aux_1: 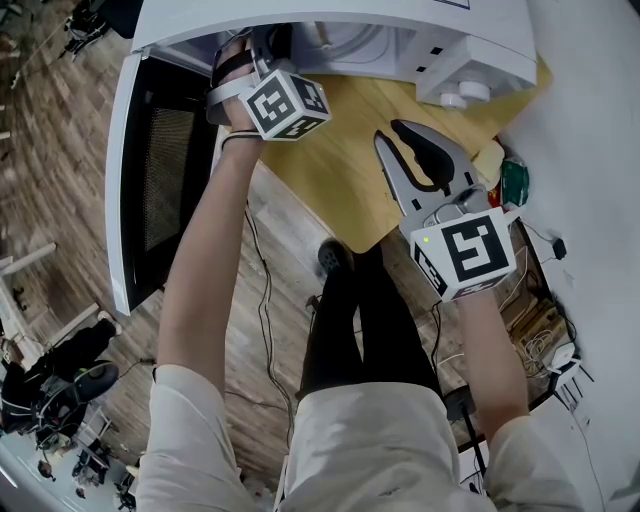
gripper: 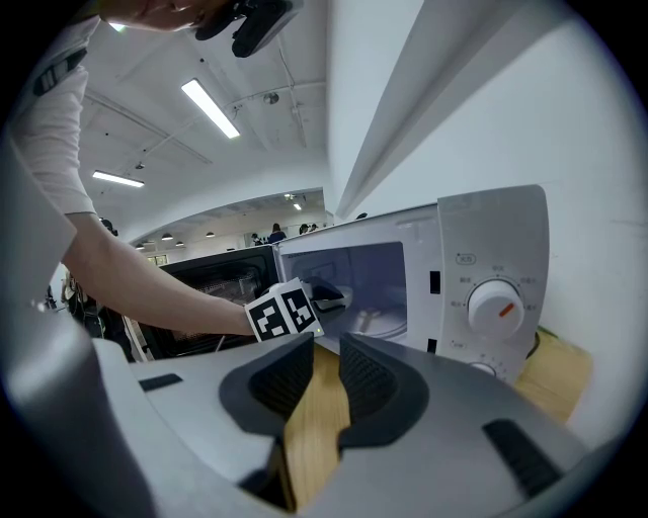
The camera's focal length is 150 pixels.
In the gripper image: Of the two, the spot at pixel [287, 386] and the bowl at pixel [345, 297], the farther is the bowl at pixel [345, 297].
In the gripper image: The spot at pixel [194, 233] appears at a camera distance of 4.31 m.
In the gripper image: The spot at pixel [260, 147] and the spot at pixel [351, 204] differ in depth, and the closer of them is the spot at pixel [351, 204].
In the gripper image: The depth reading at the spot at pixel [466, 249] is 0.09 m.
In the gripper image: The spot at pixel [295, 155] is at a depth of 2.94 m.
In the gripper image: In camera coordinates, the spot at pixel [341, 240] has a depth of 0.21 m.
